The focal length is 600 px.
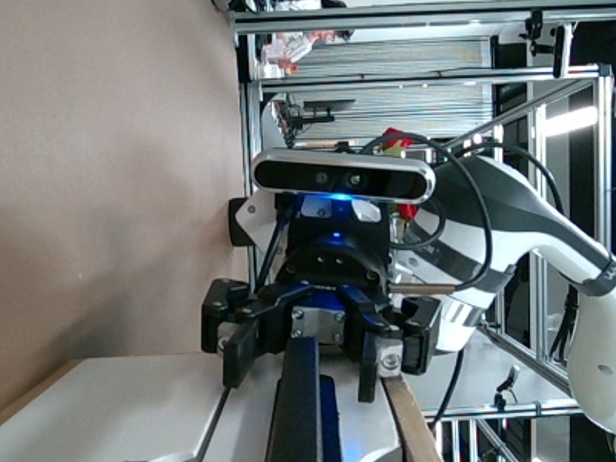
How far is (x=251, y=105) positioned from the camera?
1807 mm

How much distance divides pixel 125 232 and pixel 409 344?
0.31 m

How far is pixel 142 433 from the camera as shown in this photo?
0.26 metres

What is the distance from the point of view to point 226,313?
0.34m

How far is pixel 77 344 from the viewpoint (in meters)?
0.40

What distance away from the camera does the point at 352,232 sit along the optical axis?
383 mm

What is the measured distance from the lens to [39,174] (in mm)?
362

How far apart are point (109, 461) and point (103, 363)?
5.60 inches

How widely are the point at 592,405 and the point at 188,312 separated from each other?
0.47 metres

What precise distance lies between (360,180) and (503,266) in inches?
9.51

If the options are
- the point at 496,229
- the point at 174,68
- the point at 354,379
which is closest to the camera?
the point at 354,379

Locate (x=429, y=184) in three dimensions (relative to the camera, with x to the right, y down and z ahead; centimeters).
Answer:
(7.3, -2.8, 36.2)

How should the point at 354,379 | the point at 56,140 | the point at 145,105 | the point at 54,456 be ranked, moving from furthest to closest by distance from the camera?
the point at 145,105, the point at 56,140, the point at 354,379, the point at 54,456

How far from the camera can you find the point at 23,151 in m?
0.34

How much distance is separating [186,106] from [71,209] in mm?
443

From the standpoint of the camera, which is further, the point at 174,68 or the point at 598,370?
the point at 174,68

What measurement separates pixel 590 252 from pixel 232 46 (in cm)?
107.0

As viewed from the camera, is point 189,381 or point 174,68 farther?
point 174,68

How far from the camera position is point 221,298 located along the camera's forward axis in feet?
1.14

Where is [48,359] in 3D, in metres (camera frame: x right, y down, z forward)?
(-0.157, 0.078, 0.356)

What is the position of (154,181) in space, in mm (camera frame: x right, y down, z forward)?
(-162, -51, 630)

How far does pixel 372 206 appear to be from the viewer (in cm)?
38.9

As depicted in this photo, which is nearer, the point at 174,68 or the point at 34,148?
the point at 34,148
